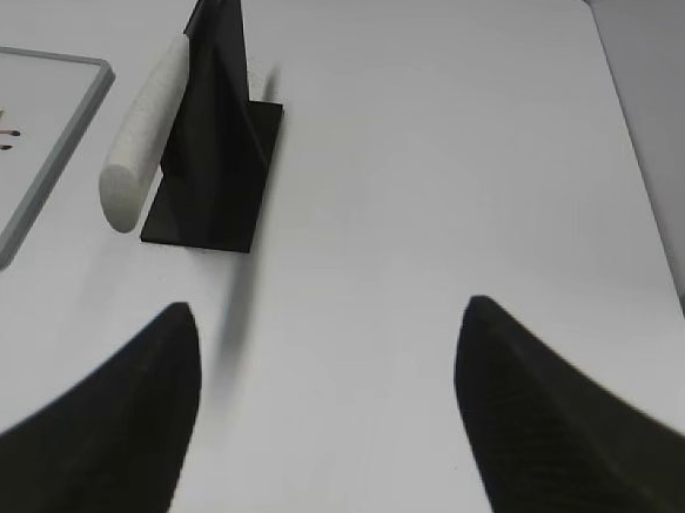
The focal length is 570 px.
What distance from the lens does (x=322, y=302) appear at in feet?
1.303

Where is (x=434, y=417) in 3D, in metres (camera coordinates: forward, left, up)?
(0.358, -0.056, -0.098)

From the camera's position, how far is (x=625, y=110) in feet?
1.722

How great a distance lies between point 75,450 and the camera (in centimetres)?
7.0

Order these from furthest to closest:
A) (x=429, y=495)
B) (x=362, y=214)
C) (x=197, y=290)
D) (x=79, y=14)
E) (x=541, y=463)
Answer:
(x=79, y=14) → (x=362, y=214) → (x=197, y=290) → (x=429, y=495) → (x=541, y=463)

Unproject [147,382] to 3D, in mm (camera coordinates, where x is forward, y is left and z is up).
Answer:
(88, 29, -19)

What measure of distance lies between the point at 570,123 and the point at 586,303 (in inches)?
7.26

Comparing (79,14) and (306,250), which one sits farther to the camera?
(79,14)

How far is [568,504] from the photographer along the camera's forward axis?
7.6cm

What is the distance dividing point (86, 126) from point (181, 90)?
201 millimetres

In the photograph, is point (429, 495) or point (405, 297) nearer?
point (429, 495)

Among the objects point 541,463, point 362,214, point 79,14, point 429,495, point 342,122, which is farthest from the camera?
point 79,14

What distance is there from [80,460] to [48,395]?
323 mm

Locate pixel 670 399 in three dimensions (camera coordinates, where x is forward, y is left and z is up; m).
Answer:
(0.374, -0.207, -0.090)

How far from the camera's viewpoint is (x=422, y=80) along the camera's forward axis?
533mm

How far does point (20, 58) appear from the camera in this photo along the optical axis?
50.7 centimetres

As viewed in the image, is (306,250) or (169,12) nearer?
(306,250)

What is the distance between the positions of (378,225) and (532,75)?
241mm

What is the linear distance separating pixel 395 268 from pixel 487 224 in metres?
0.084

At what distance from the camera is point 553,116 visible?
51.4 cm

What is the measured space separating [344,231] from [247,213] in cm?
7.5

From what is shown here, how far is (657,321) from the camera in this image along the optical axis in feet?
1.327

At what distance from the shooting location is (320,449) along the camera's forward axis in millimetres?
344
